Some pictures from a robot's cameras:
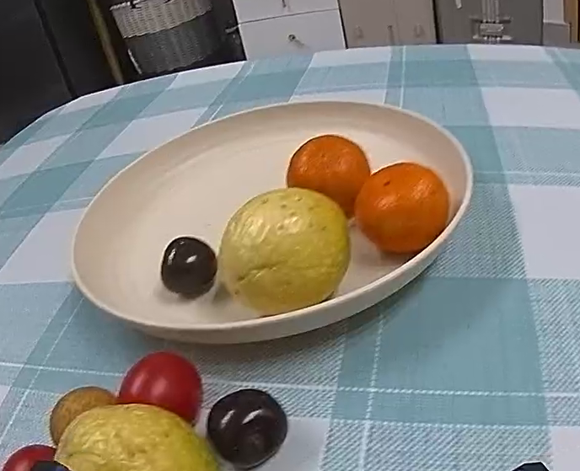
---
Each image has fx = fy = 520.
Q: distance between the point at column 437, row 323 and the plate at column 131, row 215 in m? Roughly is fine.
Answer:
That's roughly 0.18 m.
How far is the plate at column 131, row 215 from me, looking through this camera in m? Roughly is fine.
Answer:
0.29 m or so.
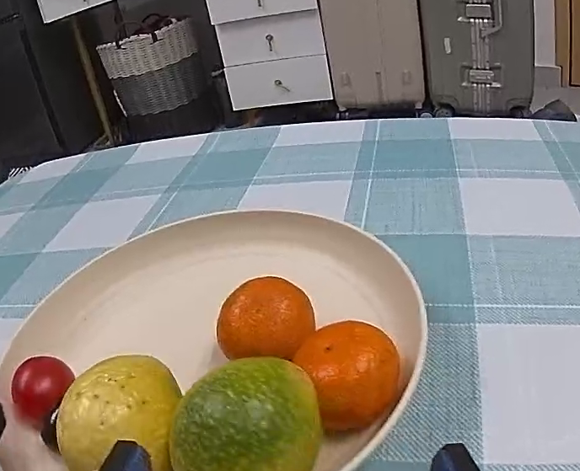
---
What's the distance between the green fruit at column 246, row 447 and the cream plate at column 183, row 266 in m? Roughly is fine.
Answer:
Close to 0.17 m.
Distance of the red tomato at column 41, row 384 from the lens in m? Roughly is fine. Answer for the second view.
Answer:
Around 0.20 m.
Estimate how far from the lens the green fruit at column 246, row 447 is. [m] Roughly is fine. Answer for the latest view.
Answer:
Roughly 0.14 m.
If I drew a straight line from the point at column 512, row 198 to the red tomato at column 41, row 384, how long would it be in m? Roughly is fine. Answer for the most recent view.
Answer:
About 0.29 m apart.
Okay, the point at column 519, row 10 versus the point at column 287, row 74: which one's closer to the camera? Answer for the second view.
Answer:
It looks like the point at column 519, row 10 is nearer.
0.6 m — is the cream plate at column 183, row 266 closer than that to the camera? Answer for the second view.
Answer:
Yes.
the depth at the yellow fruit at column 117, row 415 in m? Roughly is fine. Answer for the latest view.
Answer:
Roughly 0.15 m from the viewpoint.
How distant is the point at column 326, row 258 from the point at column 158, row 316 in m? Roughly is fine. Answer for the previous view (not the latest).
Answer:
Around 0.08 m, point to point.
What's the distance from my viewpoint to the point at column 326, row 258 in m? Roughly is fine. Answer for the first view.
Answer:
The point at column 326, row 258 sits about 0.18 m away.
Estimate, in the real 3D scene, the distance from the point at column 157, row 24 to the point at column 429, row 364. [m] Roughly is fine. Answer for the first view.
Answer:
Straight line: 1.74 m.
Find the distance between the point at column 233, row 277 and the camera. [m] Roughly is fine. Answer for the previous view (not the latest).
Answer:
Somewhere near 0.19 m.
